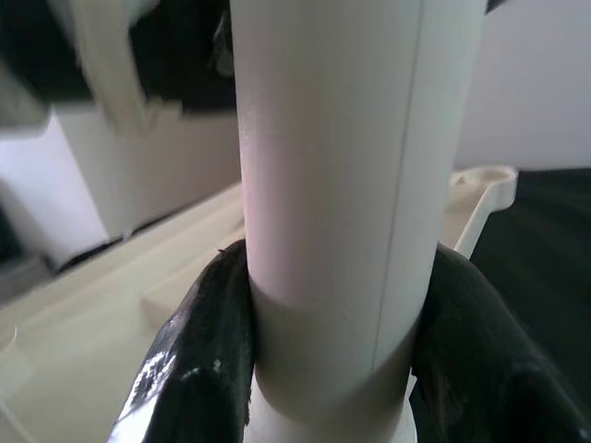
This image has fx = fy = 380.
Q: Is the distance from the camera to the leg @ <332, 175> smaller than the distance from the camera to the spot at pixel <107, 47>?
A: yes
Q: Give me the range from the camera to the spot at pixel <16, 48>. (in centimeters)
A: 8.9 cm
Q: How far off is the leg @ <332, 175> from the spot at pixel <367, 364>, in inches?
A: 1.4 in
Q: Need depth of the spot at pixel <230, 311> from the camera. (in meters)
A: 0.065 m
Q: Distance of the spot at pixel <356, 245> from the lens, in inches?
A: 2.4 in
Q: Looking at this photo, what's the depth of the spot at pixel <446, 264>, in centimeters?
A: 7.2 cm
